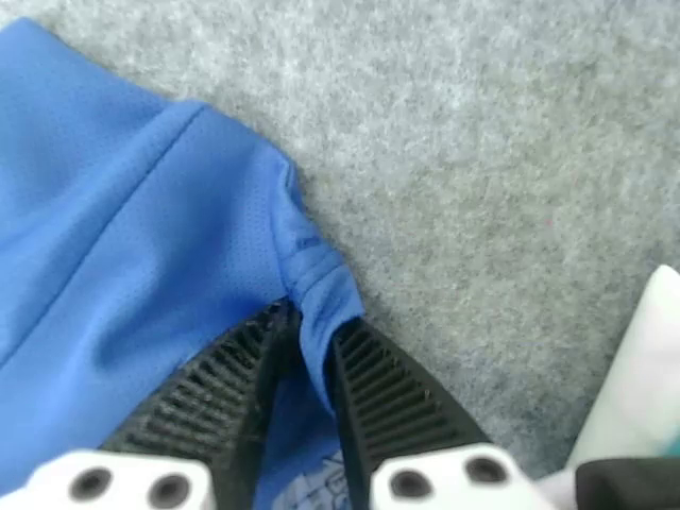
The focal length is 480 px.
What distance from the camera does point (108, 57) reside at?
0.121 m

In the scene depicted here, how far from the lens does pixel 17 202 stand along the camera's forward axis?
121 millimetres

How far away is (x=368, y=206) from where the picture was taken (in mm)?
128

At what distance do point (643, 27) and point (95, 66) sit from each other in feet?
0.452

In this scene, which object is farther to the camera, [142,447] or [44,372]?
[44,372]

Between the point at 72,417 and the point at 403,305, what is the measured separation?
9.3cm

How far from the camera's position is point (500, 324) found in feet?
0.438

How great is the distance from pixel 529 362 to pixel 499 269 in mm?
29

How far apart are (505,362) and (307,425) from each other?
0.192 feet

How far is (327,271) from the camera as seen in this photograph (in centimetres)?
12.9

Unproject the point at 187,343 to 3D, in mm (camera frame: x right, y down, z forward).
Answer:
(-44, 24, 132)

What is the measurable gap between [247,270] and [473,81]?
0.254ft

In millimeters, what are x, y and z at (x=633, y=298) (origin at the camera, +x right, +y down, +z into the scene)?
(79, 12, 133)

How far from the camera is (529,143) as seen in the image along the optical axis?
0.125m

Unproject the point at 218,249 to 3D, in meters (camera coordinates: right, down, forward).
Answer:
(-0.036, -0.002, 0.131)

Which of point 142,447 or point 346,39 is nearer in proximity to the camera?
point 142,447

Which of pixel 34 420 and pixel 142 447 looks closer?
pixel 142 447

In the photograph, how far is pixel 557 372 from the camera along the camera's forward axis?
136mm

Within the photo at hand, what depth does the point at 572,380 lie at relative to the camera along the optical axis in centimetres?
13.6

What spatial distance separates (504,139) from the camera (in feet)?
0.408

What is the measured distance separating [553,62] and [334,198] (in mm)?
65
